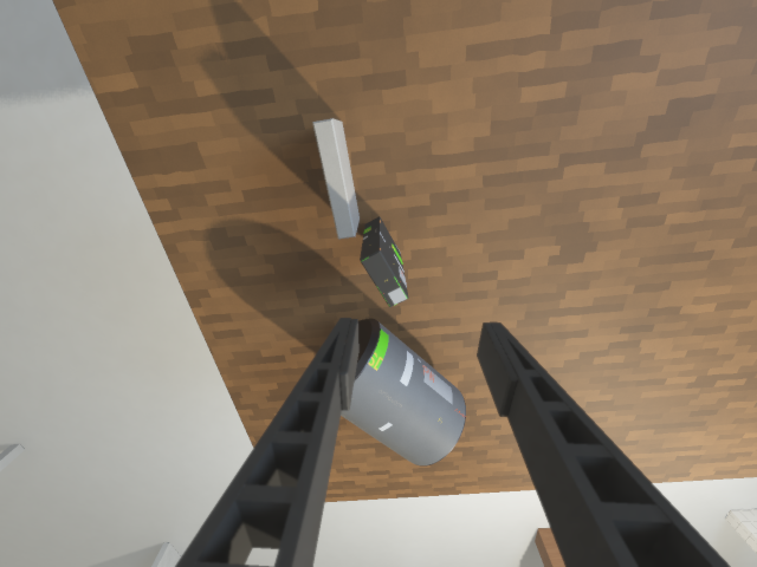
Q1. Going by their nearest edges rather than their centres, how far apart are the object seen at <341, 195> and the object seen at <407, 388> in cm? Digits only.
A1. 7

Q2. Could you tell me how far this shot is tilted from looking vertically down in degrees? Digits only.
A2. 27

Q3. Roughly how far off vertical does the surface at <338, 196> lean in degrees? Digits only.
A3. 89

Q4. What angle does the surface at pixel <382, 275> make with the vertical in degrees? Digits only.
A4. 90

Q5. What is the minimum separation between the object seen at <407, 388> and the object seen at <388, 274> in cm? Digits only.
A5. 4

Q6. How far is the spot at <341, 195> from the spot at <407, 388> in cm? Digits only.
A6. 14

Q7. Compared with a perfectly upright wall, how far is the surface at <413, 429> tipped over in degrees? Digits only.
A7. 75

